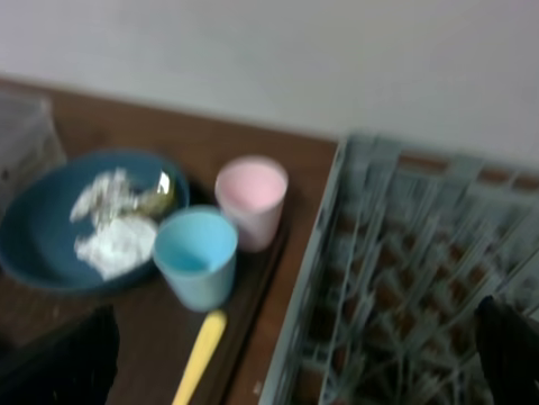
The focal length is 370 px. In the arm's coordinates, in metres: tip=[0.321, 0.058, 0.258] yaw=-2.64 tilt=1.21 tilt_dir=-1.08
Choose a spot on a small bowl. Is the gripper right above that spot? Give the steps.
Small bowl: pixel (37, 234)
Spot straight below the gripper: below the picture
Error right in the picture ≈ -0.288 m
Error up in the picture ≈ 0.223 m
Picture right, in the arm's axes = (cos(yaw), sin(yaw)) = (cos(-2.64), sin(-2.64)) = (-0.877, -0.481)
Picture up, in the arm's axes = (-sin(yaw), cos(yaw)) = (0.481, -0.877)
Move = error right * picture right + error up * picture up = -0.288 * (-0.877, -0.481) + 0.223 * (0.481, -0.877) = (0.360, -0.057) m
New position = tip + move = (0.321, 0.058) + (0.360, -0.057) = (0.681, 0.001) m
Length of the move = sqrt(0.360^2 + (-0.057)^2) = 0.364 m
Lined up (within 0.02 m)? 0.364 >= 0.02, so no
